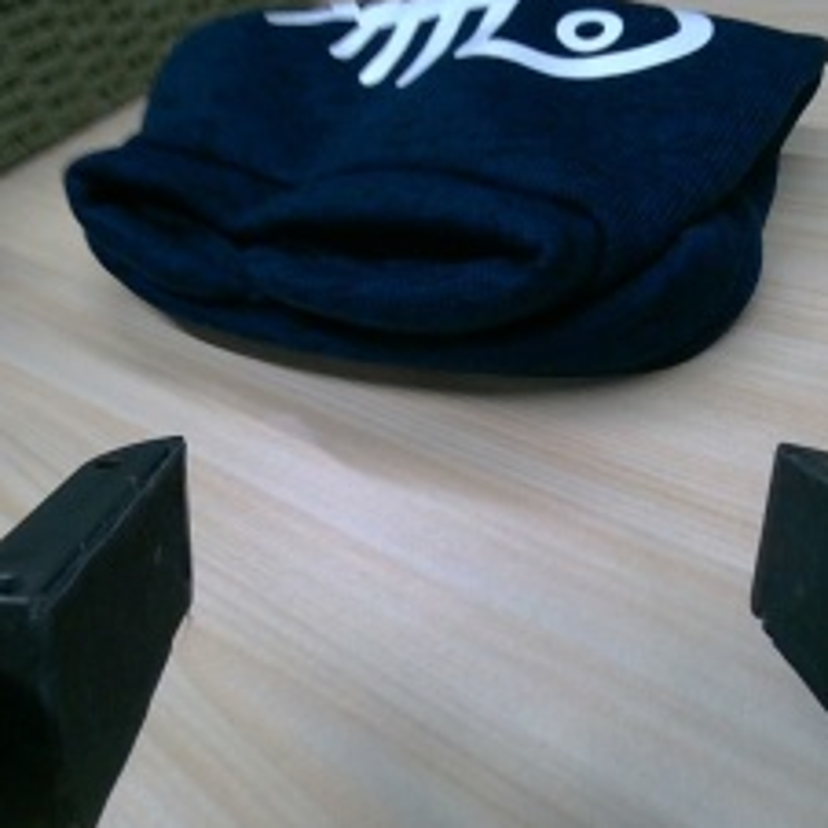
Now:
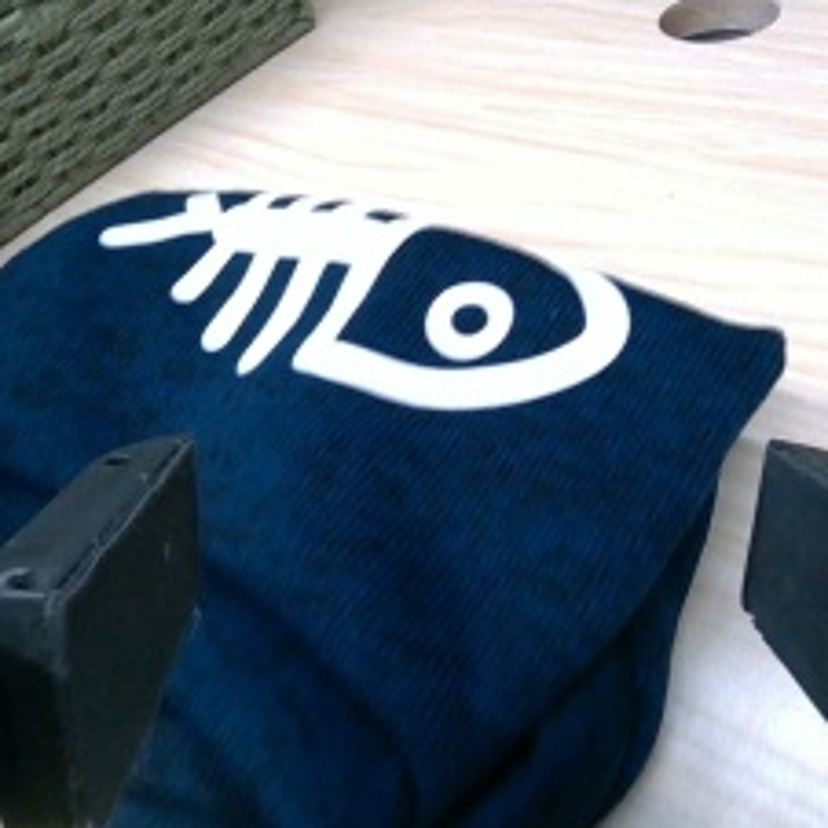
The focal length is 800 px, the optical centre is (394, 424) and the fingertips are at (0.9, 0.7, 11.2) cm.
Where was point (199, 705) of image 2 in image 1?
[428, 204]
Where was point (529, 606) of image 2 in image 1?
[666, 161]
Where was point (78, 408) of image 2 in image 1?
[267, 113]
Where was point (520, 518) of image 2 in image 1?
[648, 126]
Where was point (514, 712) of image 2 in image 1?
[665, 214]
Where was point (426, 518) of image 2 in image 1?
[578, 130]
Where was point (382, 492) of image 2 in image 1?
[545, 109]
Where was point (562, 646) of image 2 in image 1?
[695, 177]
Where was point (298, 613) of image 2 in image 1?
[496, 160]
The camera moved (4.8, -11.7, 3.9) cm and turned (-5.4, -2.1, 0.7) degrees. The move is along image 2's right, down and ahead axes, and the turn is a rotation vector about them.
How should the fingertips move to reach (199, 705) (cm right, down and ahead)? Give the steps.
Same point in image 1: (428, 204)
Lens distortion: small
Without the rotation = (428, 204) rotated by (5.4, 2.1, -0.7) degrees = (456, 119)
Parallax in y = 119 - 705 = -586 px
Pixels from centre = 119 - 424 = -305 px
Depth = (focal length * move down - pixels from centre * move ahead) / parallax = (800 * (-11.7) - (-305) * 3.9) / (-586) = (-9360 - (-1189.5)) / (-586) = -8170.5 / (-586) = 13.9 cm
Right of the camera = (x - centre x) * depth / focal length = (199 - 394) * 13.9 / 800 = -3.4 cm
Down from the camera = (y - centre y) * depth / focal length = (705 - 424) * 13.9 / 800 = 4.9 cm
From the fingertips = (right, down, depth) - fingertips = (-3.4, 4.9, 13.9) - (0.9, 0.7, 11.2) = (-4.3, 4.2, 2.7) cm
Between the fingers? no
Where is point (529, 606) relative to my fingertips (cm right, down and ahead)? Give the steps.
Same point in image 1: (666, 161)
Lens distortion: small
Without the rotation = (666, 161) rotated by (5.4, 2.1, -0.7) degrees = (706, 67)
Parallax in y = 67 - 606 = -539 px
Pixels from centre = 67 - 424 = -357 px
Depth = (focal length * move down - pixels from centre * move ahead) / parallax = (800 * (-11.7) - (-357) * 3.9) / (-539) = (-9360 - (-1392.3)) / (-539) = -7967.7 / (-539) = 14.8 cm
Right of the camera = (x - centre x) * depth / focal length = (529 - 394) * 14.8 / 800 = 2.5 cm
Down from the camera = (y - centre y) * depth / focal length = (606 - 424) * 14.8 / 800 = 3.4 cm
From the fingertips = (right, down, depth) - fingertips = (2.5, 3.4, 14.8) - (0.9, 0.7, 11.2) = (1.6, 2.7, 3.6) cm
Between the fingers? no
